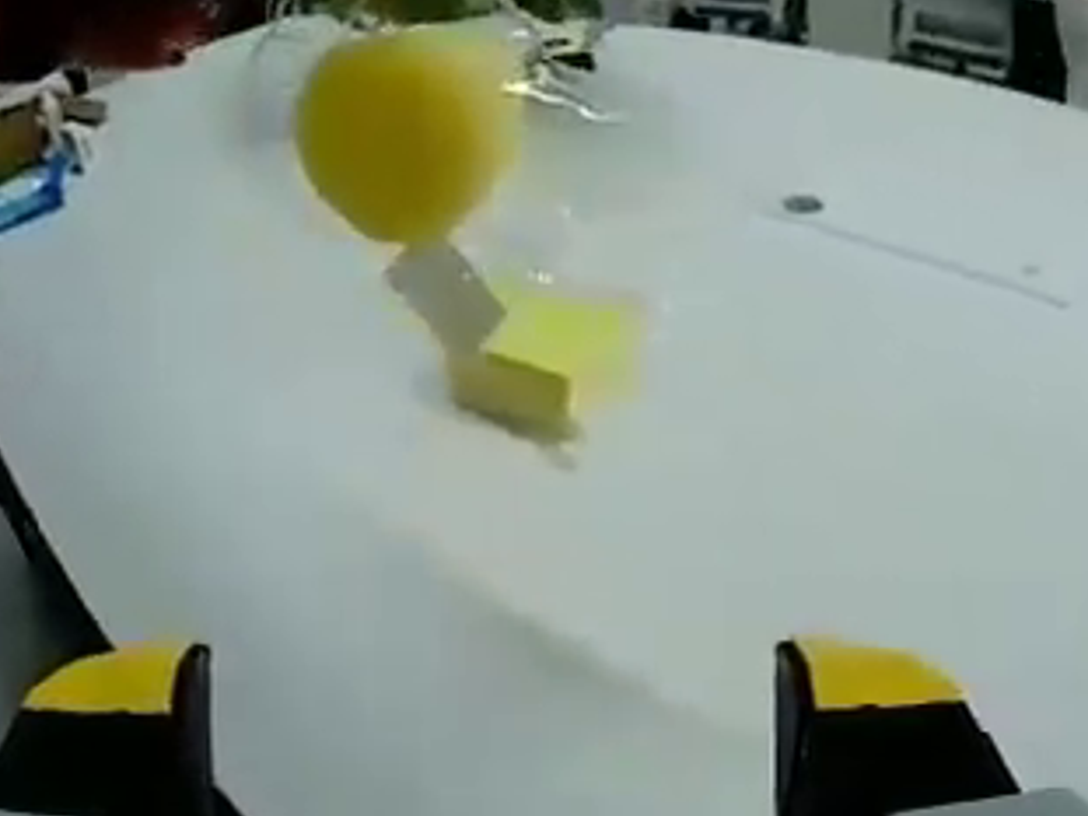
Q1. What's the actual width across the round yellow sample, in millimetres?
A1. 77

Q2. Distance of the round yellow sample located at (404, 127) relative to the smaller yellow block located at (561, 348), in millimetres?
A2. 202

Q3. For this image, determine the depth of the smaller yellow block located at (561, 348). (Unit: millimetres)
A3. 412

